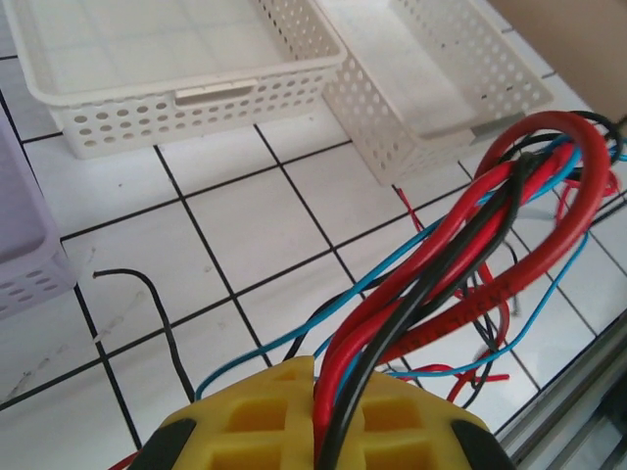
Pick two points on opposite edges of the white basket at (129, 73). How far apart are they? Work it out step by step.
True size ≈ 24.4 cm
Opposite edges: (25, 78), (331, 78)
Size in the image = 331 − 25 = 306 px
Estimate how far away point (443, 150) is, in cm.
36.6
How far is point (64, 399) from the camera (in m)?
0.25
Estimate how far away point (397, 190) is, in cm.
40.3
